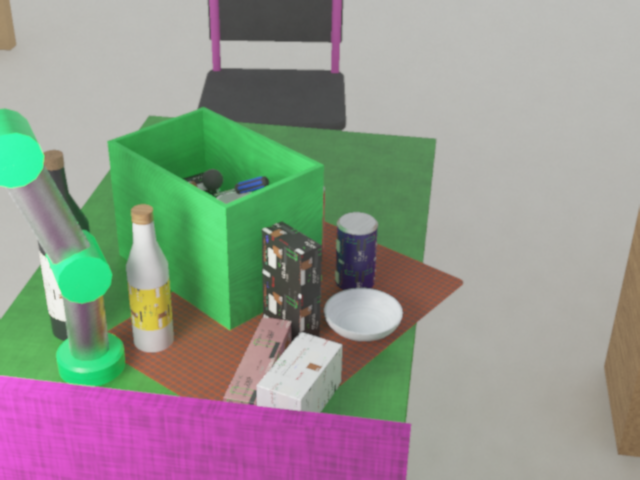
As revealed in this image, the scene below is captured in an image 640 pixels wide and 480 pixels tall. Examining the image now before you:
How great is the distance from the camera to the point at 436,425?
235.9cm

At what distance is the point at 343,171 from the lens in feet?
6.430

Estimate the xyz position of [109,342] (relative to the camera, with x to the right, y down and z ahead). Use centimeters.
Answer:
(-31.0, 15.1, 141.2)

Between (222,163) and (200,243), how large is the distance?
0.261m

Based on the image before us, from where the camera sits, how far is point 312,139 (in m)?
2.084

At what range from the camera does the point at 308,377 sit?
4.250 ft

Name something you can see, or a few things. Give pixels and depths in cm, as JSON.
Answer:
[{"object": "ball", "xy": [212, 179], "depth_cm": 159.1}, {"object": "bowl", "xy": [363, 314], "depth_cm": 153.5}]

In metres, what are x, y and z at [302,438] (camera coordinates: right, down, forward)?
(-0.017, 0.193, 0.932)

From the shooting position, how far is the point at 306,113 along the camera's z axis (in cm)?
280.7

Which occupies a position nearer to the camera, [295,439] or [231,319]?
[295,439]

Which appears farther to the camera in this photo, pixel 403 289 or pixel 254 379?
pixel 403 289

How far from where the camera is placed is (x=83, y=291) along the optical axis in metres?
1.299

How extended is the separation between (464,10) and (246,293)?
3.897 metres

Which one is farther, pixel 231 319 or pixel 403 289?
pixel 403 289

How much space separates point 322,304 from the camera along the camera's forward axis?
5.128 ft

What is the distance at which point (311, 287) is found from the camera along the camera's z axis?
56.00 inches

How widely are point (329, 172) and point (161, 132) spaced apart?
1.441 feet

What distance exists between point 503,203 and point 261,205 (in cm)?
200.7
